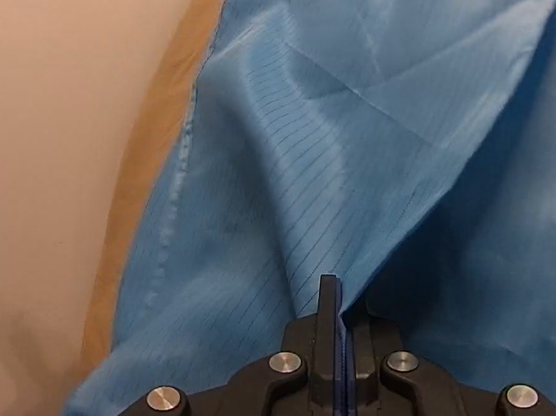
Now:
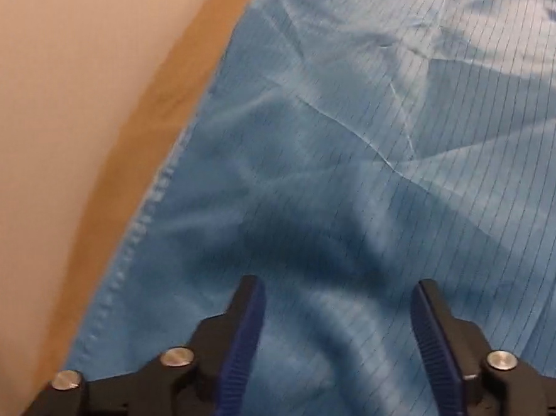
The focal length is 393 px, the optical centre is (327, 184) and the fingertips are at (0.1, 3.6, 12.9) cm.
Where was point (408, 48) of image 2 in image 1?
out of view
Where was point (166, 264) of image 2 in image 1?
[191, 214]
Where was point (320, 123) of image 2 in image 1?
[298, 62]
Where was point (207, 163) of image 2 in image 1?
[213, 114]
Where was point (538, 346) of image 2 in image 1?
[521, 272]
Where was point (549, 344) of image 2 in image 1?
[534, 269]
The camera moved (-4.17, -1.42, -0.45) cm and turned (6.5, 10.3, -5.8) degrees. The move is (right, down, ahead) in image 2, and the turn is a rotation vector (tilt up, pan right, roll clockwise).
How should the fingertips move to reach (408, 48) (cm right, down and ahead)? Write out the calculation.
Same point in image 1: out of view, so can't triangulate
Depth ≈ 22.1 cm
Right of the camera ≈ 4.9 cm
Down from the camera ≈ -8.1 cm
Offset = (right, down, depth) - fingertips = (4.9, -8.1, 22.1) - (0.1, 3.6, 12.9) = (4.8, -11.7, 9.2) cm
Is that point where the fingertips would close? no
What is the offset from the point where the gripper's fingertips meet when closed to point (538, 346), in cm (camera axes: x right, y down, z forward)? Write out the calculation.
Same point in image 1: (521, 272)
Lens distortion: too large to triangulate
Depth ≈ 11.6 cm
Right of the camera ≈ 7.5 cm
Down from the camera ≈ 5.8 cm
Offset = (right, down, depth) - fingertips = (7.5, 5.8, 11.6) - (0.1, 3.6, 12.9) = (7.4, 2.2, -1.3) cm
Is that point where the fingertips would close? no
